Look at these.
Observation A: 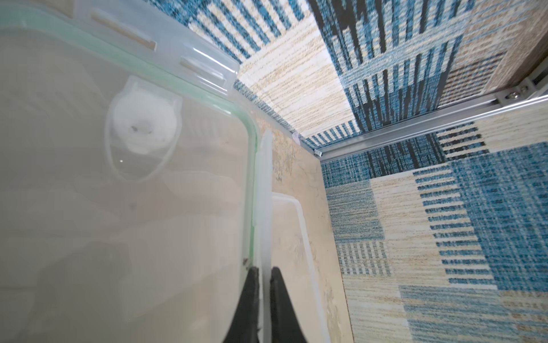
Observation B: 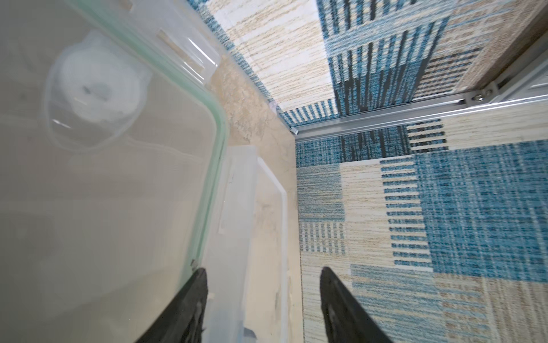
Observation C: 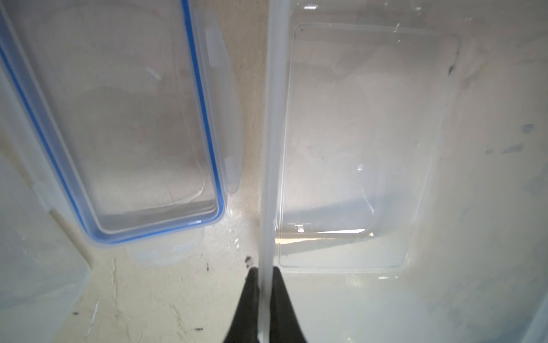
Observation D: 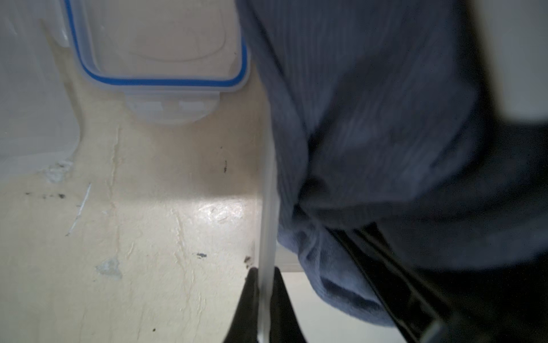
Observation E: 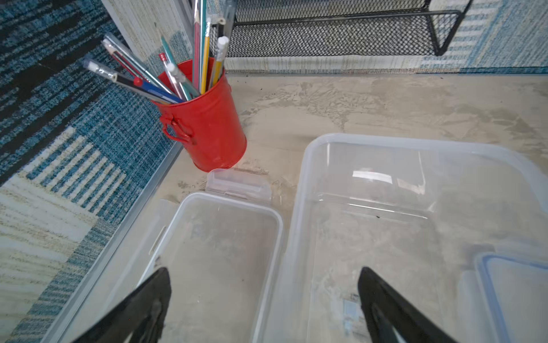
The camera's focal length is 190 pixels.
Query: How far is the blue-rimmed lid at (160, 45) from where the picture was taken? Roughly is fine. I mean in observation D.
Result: About 0.10 m
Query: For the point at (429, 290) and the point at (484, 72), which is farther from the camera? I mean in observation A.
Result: The point at (429, 290)
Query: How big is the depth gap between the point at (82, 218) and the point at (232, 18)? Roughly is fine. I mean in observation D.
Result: About 0.02 m
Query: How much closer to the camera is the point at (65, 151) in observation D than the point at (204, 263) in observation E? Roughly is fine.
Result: 0.11 m
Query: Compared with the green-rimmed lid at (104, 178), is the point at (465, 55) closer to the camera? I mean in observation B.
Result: No
